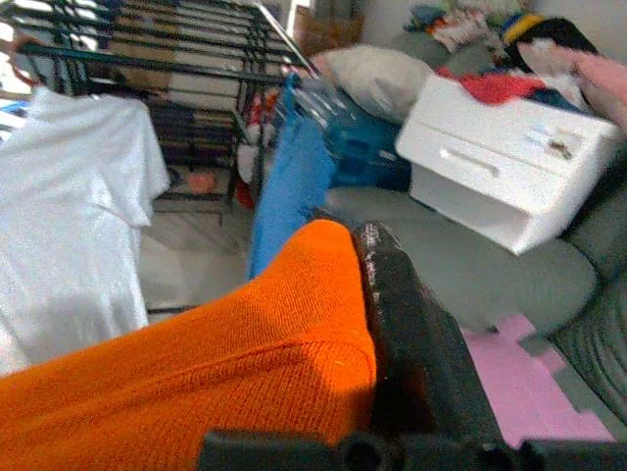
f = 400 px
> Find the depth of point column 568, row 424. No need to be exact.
Around 661mm.
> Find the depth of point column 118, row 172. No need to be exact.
Around 699mm.
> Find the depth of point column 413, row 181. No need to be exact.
Around 944mm.
